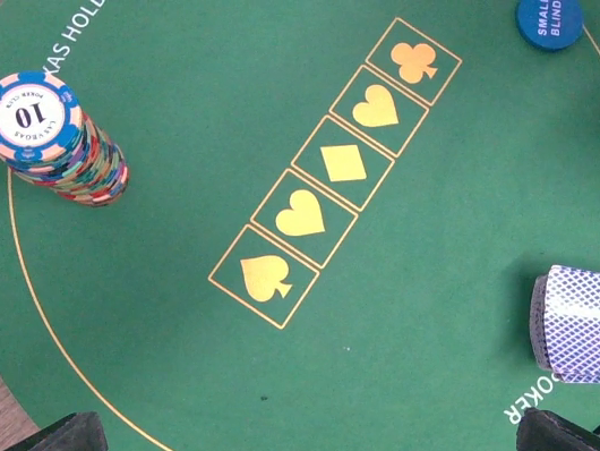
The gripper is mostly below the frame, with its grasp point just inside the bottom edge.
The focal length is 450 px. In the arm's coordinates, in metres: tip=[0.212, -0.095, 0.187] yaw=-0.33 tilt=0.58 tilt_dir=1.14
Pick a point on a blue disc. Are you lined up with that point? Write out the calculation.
Blue disc: pixel (550, 23)
Going straight down, the gripper lands at: (290, 375)
Error right in the picture ≈ 0.186 m
Error up in the picture ≈ 0.243 m
Picture right, in the arm's axes = (cos(yaw), sin(yaw)) = (cos(-0.33), sin(-0.33)) = (0.946, -0.324)
Picture up, in the arm's axes = (-sin(yaw), cos(yaw)) = (0.324, 0.946)
Move = error right · picture right + error up · picture up = 0.186 · (0.946, -0.324) + 0.243 · (0.324, 0.946) = (0.255, 0.170) m
Target = tip + move = (0.212, -0.095) + (0.255, 0.170) = (0.467, 0.075) m
Length of the move = √(0.255² + 0.170²) = 0.306 m
Lined up (within 0.02 m)? 0.306 ≥ 0.02, so no
